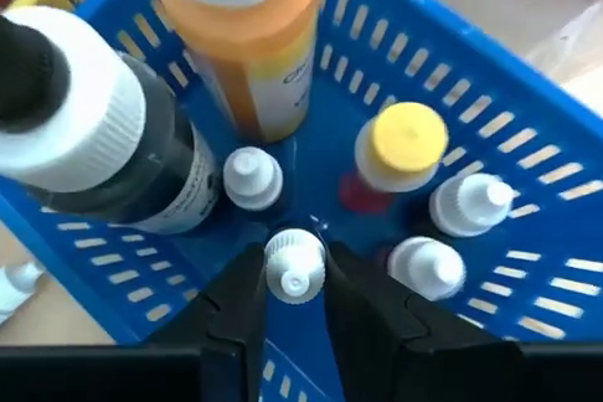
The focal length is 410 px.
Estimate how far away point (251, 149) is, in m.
0.111
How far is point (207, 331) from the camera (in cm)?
6.2
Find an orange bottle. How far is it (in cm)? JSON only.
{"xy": [242, 15], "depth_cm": 7.5}
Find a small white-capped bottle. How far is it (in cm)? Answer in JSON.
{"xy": [470, 202], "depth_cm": 10.3}
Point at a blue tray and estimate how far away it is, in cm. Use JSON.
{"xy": [565, 283], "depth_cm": 10.8}
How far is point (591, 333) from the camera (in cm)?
8.9
